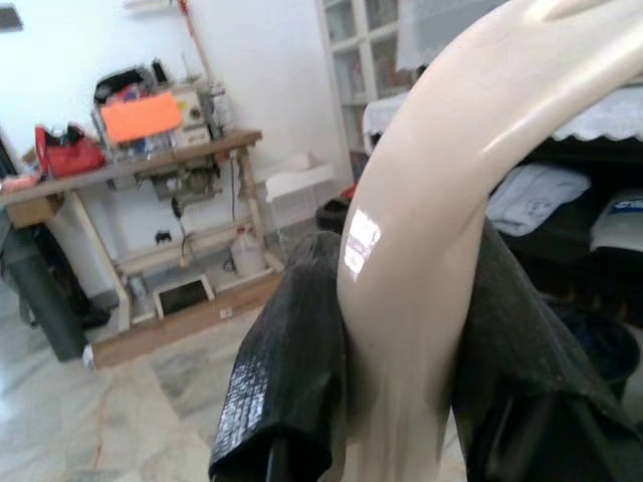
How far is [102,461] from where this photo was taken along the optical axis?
44.11 inches

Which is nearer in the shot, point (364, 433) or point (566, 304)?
point (364, 433)

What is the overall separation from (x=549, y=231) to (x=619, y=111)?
27.9cm

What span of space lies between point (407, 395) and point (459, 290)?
22mm

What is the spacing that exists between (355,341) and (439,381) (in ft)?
0.054

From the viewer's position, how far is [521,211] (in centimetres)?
94.1

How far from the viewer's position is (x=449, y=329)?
0.203 feet

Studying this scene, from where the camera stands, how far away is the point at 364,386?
0.069 meters

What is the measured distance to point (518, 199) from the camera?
957 mm

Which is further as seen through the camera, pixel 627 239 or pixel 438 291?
pixel 627 239

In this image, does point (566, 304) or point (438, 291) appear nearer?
point (438, 291)

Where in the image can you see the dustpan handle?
[433, 272]

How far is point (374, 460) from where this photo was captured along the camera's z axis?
7.4cm

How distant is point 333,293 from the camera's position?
6.8cm

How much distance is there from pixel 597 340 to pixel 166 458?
1090mm

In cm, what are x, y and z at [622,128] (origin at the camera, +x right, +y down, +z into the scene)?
(63.0, -22.2, 85.5)

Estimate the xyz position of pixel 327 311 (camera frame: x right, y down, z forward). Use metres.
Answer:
(0.001, 0.012, 0.065)

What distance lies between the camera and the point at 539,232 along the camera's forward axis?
93.5cm
